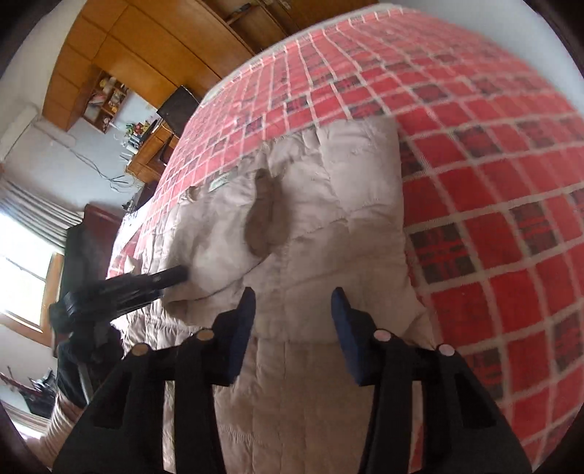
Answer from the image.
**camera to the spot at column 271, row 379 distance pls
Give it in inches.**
Close to 6.5 in.

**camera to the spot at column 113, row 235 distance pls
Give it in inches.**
Close to 89.3 in.

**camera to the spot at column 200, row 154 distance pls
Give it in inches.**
Close to 19.8 in.

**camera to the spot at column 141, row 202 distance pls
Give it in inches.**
Close to 95.7 in.

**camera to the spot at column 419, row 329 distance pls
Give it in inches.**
Close to 4.8 in.

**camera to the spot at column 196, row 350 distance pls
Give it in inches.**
Close to 2.7 in.

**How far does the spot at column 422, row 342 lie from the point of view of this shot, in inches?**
Maybe 4.6 in.

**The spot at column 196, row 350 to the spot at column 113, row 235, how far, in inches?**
Just about 124.6 in.

